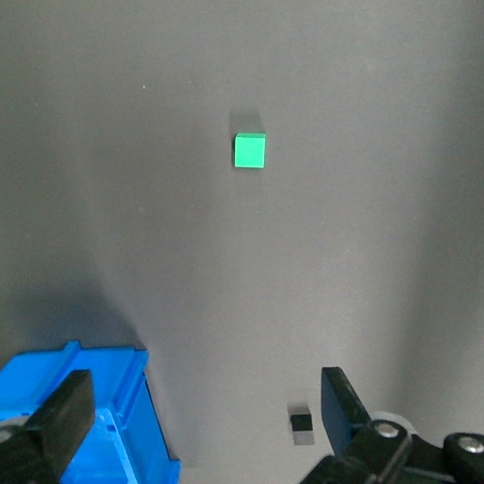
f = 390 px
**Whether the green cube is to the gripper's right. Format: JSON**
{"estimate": true}

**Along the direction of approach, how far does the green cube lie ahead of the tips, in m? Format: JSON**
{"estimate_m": 0.311}

